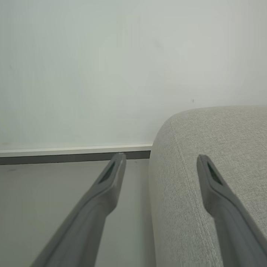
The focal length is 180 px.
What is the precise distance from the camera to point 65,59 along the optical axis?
0.558 m

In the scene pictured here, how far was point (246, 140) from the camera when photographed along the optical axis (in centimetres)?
25.5

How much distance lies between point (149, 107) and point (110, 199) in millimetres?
567

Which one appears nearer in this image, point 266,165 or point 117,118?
point 266,165

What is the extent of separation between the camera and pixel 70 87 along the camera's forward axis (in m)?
0.601

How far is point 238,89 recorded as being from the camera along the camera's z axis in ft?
1.938

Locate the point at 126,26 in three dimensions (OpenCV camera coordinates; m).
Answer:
(-0.017, -0.283, 0.508)

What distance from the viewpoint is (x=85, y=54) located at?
55.0 cm

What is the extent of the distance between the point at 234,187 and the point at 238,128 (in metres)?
0.128

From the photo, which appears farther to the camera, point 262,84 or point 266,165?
point 262,84

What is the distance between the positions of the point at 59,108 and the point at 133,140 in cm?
26.9

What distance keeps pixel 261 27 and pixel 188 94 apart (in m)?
0.282

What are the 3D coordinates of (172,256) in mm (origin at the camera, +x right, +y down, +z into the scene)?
(46, 148, 201)

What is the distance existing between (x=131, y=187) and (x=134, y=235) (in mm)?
176

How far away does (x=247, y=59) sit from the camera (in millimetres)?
535

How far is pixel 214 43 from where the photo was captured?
51.8 centimetres

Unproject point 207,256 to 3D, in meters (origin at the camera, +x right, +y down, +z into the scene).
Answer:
(0.073, 0.123, 0.160)

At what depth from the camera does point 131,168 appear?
71.2cm

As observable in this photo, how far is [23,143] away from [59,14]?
45.0 centimetres

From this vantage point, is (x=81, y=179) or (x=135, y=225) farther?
(x=81, y=179)

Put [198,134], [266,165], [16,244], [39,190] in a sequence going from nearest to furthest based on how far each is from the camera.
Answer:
[266,165] < [198,134] < [16,244] < [39,190]

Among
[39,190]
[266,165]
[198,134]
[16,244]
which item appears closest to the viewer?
[266,165]

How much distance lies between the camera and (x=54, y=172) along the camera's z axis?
2.356 feet
